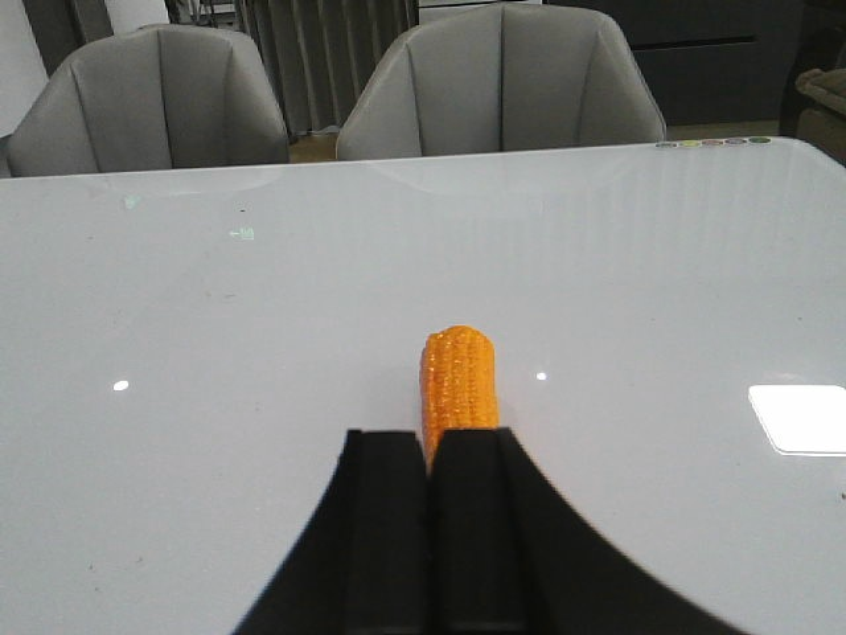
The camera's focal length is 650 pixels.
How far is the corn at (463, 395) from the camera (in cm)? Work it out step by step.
Physical size ≈ 4.2 cm
Opposite edges: (421, 398), (496, 394)
Size in the image = √((496 - 421)² + (398 - 394)²) = 75 px
Depth = focal length × physical size / size in the image = 650 × 4.2 / 75 = 36.4 cm
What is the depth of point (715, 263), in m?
0.550
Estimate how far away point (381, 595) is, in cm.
7.9
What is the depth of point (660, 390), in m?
0.406
